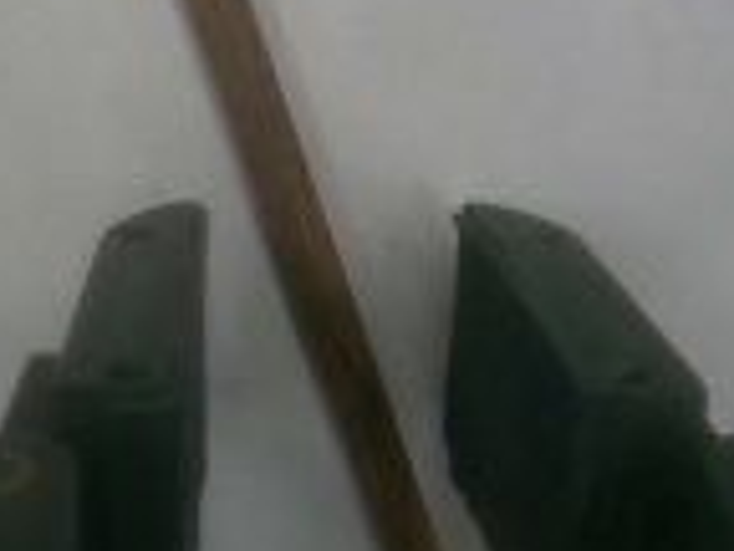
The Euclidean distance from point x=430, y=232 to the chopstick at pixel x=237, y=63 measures 2.6 centimetres.
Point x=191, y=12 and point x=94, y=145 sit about 1.7 centimetres from each other.
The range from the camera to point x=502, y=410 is 8.6 centimetres.
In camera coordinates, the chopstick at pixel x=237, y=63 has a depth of 11.0 centimetres.
